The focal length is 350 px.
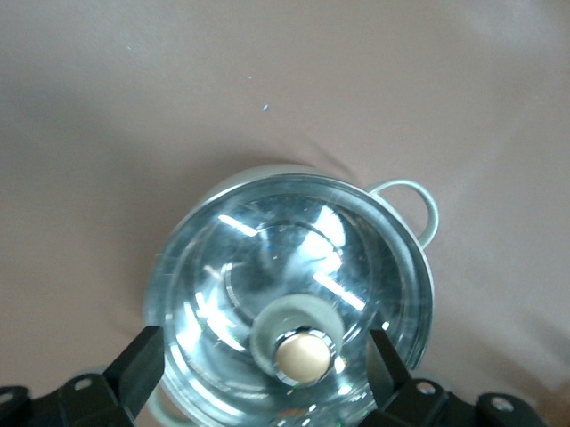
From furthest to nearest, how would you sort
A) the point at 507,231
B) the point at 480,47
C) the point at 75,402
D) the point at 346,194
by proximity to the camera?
the point at 507,231 → the point at 480,47 → the point at 346,194 → the point at 75,402

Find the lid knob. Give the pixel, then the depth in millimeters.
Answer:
(303, 356), 220 millimeters

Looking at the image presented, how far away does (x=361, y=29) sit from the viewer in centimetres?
37.8

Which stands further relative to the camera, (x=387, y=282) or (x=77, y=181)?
(x=77, y=181)

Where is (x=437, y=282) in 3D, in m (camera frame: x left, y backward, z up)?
(-0.190, -0.435, -0.083)

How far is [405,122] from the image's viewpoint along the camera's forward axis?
1.308 ft

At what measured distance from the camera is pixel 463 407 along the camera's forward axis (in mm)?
102

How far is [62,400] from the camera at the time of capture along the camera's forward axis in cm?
9.7

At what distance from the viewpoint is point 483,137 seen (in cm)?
41.0

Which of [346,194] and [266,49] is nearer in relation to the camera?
[346,194]

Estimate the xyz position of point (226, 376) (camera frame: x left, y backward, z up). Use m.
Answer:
(0.057, -0.319, -0.148)

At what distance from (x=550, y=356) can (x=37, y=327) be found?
2.159ft

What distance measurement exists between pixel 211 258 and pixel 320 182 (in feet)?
0.405

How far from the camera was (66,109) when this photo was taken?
364 millimetres

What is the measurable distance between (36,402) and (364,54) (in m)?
0.400

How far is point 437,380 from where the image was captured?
460 mm

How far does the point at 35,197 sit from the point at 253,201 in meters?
0.272

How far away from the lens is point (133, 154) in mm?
378
